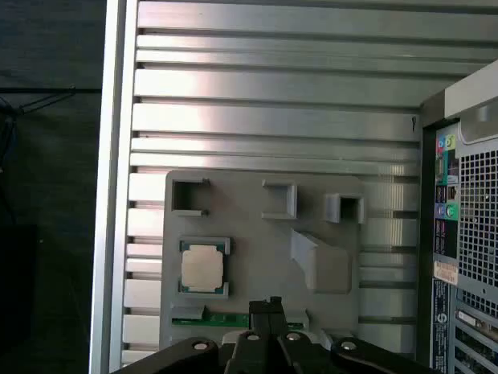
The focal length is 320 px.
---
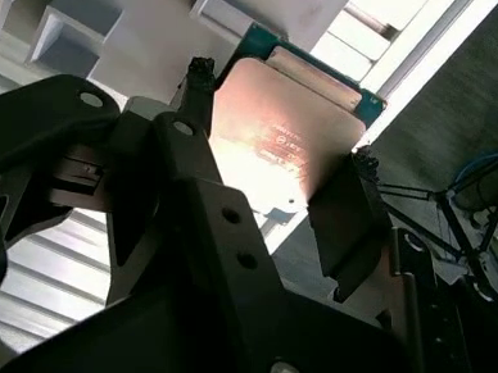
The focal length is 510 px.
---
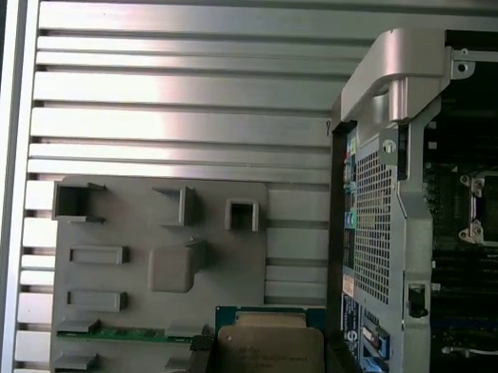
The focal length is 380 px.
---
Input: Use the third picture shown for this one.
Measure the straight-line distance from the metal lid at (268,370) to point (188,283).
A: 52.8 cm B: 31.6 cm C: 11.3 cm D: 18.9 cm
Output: C
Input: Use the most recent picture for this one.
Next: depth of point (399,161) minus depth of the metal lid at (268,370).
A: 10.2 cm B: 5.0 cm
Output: A
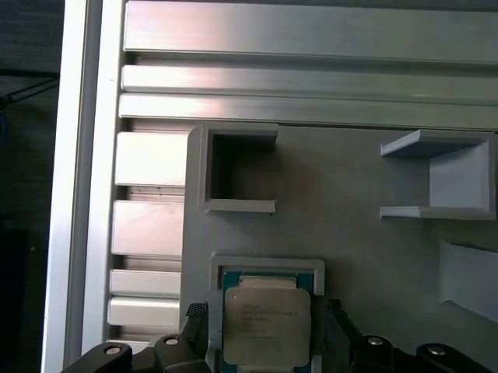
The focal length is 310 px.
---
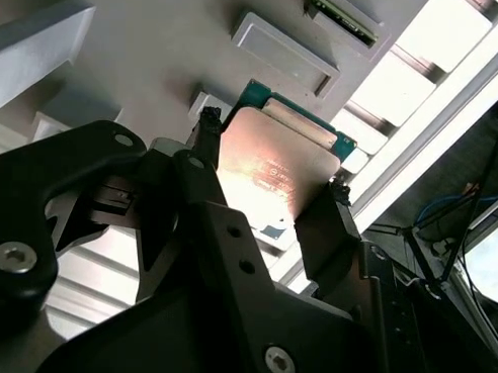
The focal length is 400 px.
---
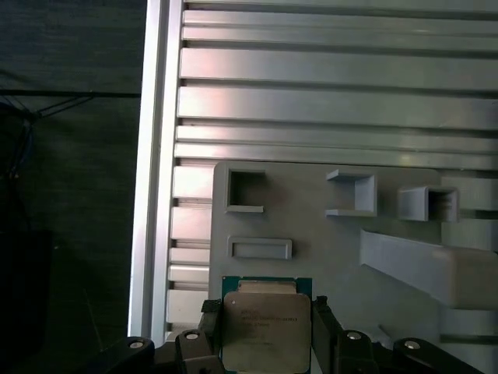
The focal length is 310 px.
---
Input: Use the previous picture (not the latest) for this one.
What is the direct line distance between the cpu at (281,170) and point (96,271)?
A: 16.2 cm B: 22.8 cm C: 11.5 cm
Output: B
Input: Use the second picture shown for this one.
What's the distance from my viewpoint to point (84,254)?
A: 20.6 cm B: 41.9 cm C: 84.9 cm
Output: B
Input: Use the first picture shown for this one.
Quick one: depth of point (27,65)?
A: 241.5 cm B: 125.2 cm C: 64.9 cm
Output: B
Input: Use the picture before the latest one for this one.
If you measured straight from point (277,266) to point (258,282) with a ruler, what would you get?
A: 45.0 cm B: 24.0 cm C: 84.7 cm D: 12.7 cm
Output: B
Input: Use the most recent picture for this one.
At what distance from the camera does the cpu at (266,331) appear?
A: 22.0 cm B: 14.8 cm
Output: B
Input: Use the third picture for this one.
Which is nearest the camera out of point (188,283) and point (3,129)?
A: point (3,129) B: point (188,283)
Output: B
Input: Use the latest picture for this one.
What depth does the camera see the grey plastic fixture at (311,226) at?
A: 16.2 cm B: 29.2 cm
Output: B
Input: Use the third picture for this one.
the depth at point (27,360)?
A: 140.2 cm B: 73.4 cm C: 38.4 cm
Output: C
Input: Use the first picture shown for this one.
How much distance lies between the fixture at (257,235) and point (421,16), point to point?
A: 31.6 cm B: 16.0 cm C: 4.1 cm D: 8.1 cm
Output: A
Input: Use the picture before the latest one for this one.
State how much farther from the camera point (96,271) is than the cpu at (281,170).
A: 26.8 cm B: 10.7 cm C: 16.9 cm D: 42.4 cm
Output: C
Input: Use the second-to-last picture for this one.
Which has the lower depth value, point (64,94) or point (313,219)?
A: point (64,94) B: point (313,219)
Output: B
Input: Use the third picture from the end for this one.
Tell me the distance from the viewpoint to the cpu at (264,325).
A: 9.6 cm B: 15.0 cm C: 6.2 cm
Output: B
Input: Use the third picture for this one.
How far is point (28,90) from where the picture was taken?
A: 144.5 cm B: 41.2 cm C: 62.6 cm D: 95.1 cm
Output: B
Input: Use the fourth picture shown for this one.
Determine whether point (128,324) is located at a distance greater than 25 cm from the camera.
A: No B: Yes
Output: A
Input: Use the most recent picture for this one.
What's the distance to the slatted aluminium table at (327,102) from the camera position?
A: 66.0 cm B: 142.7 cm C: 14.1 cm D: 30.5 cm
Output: D
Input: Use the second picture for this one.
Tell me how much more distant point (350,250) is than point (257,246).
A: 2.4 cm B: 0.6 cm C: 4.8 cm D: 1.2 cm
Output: C
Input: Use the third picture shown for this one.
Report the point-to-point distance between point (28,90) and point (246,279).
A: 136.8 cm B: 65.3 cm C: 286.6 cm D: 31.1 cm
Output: D
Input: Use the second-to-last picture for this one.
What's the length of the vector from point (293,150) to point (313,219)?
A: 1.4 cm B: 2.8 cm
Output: B
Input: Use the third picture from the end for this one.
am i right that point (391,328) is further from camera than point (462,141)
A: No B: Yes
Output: B
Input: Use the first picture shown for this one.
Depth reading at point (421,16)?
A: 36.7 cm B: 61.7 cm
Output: A
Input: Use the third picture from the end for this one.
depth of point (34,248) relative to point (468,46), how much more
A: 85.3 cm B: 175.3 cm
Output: A
